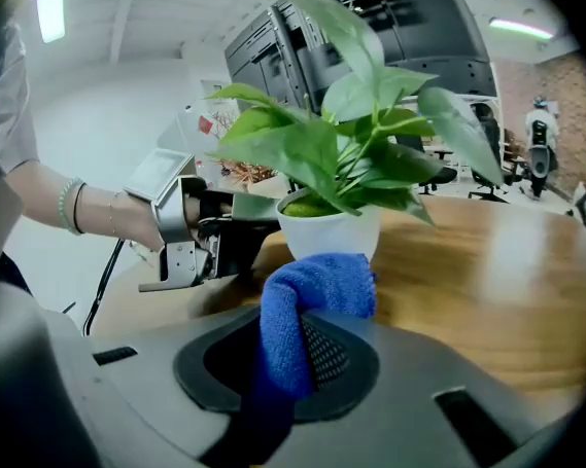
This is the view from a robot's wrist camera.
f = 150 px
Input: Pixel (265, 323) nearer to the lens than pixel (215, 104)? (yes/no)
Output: yes
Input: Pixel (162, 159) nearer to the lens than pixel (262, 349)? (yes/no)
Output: no
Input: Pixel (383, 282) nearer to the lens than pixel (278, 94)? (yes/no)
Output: yes
